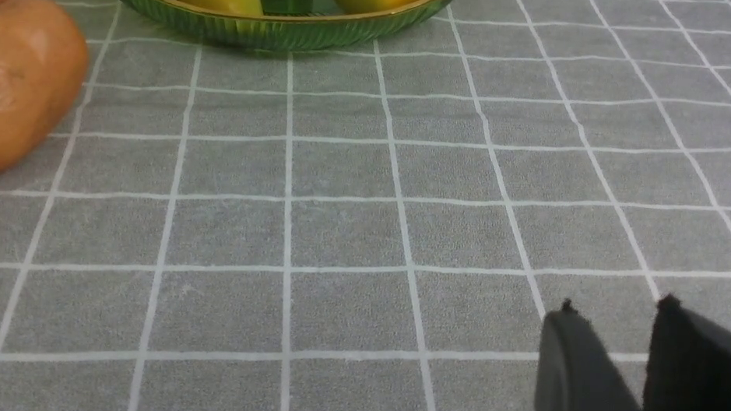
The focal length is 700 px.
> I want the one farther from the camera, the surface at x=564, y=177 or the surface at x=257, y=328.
the surface at x=564, y=177
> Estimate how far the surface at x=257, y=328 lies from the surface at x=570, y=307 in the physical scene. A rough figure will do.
12 cm
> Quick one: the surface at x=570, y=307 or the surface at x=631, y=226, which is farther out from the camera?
the surface at x=631, y=226
